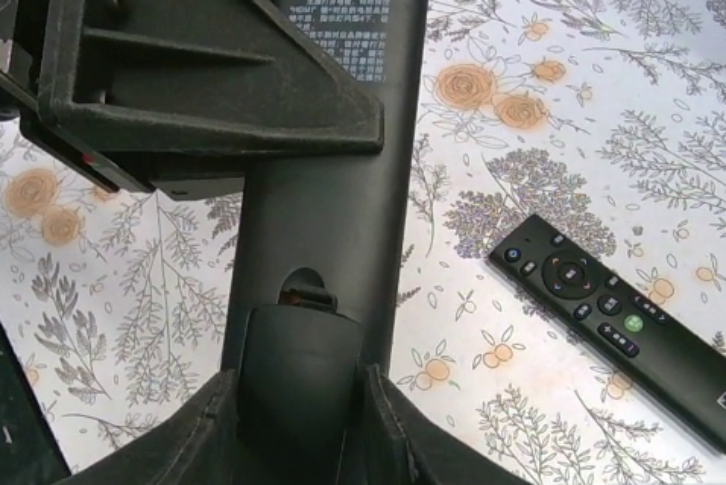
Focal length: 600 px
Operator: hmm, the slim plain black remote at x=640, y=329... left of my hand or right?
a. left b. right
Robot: b.
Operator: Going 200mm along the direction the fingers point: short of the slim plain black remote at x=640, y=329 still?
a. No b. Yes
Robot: a.
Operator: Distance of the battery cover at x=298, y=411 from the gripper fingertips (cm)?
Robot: 0.7cm
